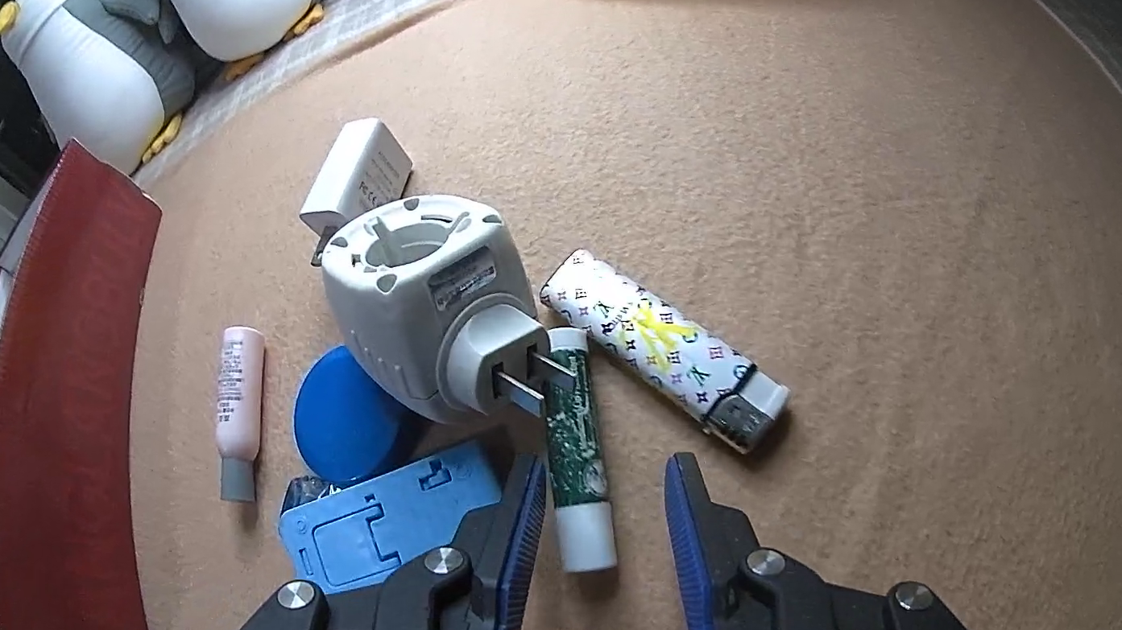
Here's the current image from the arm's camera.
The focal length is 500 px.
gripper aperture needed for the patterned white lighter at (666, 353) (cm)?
I'd say 2.3 cm.

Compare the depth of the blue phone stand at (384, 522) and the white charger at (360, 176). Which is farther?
The white charger lies farther out.

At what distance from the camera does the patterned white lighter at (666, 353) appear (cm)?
About 14.5 cm from the camera.

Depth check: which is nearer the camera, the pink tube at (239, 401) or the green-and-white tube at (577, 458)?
It looks like the green-and-white tube is nearer.

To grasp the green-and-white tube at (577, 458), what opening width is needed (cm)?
I'd estimate 1.5 cm.

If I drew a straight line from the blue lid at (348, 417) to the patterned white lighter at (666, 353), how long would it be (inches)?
~4.2 in

